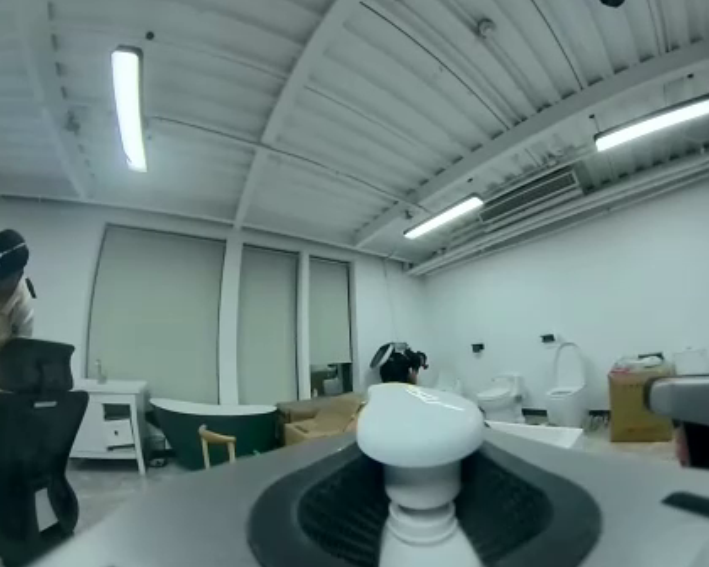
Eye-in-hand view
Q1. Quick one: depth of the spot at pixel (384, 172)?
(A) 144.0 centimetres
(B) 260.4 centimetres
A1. B

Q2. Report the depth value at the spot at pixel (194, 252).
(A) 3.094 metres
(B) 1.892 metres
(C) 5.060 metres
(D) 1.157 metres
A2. A

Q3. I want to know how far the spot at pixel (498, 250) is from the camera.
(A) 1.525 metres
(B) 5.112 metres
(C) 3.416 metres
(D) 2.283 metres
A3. C

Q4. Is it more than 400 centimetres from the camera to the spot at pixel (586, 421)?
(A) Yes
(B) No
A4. B

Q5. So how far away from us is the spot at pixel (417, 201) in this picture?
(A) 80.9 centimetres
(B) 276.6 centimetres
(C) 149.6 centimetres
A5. B

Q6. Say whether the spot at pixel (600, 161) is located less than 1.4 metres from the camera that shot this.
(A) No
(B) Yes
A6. A

